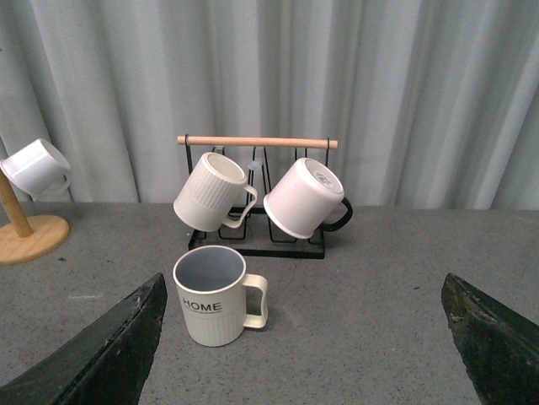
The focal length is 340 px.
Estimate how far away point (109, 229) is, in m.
0.616
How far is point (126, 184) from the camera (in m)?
0.691
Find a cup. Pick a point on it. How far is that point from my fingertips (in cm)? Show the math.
Where the fingertips would meet: pixel (296, 282), depth ≈ 10.0 cm
Cup: pixel (210, 276), depth ≈ 44.3 cm
Forward = object depth - fingertip depth = 44.3 - 10.0 = 34.3 cm
Right of the fingertips ≈ -8.6 cm
Down from the fingertips ≈ 6.9 cm
Straight-line distance = √(forward² + right² + down²) = √(34.3² + (-8.6)² + 6.9²) = 36.0 cm
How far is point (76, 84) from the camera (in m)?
0.562
